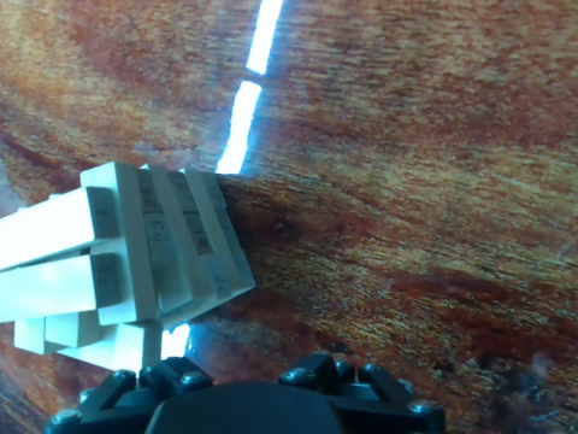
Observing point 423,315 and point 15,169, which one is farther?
point 15,169

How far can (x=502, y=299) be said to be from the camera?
0.255 meters

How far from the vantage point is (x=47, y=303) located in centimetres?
25.5

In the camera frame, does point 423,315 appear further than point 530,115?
Yes

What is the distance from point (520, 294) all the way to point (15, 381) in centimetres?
38.7

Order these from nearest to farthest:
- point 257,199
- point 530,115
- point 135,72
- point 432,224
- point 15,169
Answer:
point 530,115 < point 432,224 < point 257,199 < point 135,72 < point 15,169

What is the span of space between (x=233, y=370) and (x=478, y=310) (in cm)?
14.8

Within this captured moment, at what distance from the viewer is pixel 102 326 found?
27.7 centimetres

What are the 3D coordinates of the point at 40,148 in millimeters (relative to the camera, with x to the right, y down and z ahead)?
(-196, -54, 418)

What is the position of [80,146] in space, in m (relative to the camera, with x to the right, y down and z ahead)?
(-0.155, -0.052, 0.395)

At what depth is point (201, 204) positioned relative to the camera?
1.008 ft

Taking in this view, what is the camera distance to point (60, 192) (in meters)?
0.405

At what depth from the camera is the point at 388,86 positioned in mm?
280

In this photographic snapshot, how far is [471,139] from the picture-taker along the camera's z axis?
26.1 centimetres

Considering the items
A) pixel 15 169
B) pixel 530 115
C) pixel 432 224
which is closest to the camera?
pixel 530 115

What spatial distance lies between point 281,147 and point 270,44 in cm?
6.1

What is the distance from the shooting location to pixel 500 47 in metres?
0.255

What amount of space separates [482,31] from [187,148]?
0.596 feet

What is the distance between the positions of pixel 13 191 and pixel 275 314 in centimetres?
26.0

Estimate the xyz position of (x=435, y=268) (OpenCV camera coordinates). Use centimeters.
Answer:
(7.1, 2.5, 27.0)

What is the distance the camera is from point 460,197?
26.4cm

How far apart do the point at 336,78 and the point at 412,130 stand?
2.02 inches
